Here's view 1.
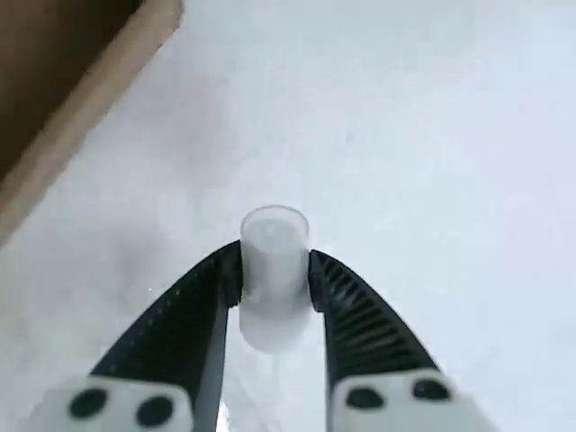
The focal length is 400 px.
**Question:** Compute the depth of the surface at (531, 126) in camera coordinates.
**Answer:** The camera sees the surface at (531, 126) at a depth of 9.9 in.

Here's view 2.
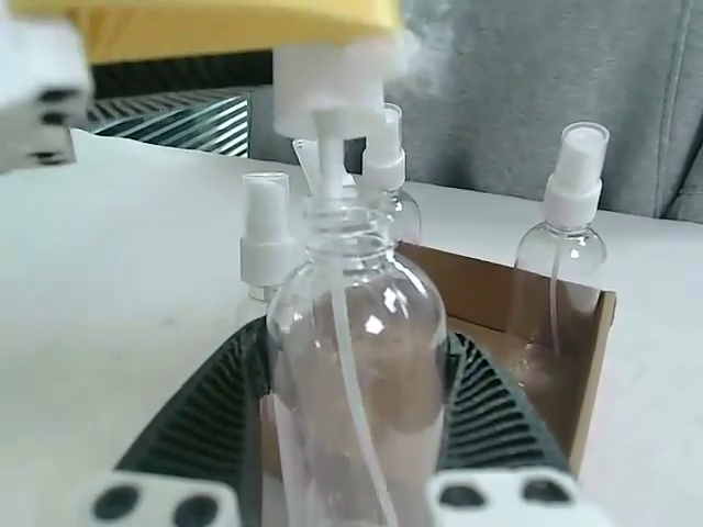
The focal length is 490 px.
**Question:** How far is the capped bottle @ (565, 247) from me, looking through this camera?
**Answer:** The capped bottle @ (565, 247) is at a depth of 9.5 in.

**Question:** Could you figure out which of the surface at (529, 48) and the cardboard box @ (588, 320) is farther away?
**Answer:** As for the surface at (529, 48) and the cardboard box @ (588, 320), the farther away is the surface at (529, 48).

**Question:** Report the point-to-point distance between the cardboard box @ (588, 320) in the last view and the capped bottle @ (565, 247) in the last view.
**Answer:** As the crow flies, the cardboard box @ (588, 320) in the last view to the capped bottle @ (565, 247) in the last view is 1.9 in.

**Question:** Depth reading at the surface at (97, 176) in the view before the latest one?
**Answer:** Measured from the camera, the surface at (97, 176) in the view before the latest one is 6.9 in away.

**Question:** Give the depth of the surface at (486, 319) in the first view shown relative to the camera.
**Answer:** The distance from the camera to the surface at (486, 319) in the first view shown is 10.1 in.

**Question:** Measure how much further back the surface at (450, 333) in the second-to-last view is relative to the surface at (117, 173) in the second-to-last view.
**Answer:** The surface at (450, 333) in the second-to-last view sits deeper in the scene than the surface at (117, 173) in the second-to-last view, by 2.8 in.

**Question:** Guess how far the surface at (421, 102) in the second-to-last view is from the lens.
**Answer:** The camera's distance to the surface at (421, 102) in the second-to-last view comes out to 8.7 in.

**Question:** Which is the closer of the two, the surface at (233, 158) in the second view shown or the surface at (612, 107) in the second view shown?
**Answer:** Between the surface at (612, 107) in the second view shown and the surface at (233, 158) in the second view shown, the nearer to the camera turns out to be the surface at (612, 107) in the second view shown.

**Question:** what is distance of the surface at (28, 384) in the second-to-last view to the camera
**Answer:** The distance between the lens and the surface at (28, 384) in the second-to-last view is 6.8 in.

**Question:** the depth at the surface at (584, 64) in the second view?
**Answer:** Along the camera's viewing axis, the surface at (584, 64) in the second view is 15.6 in out.

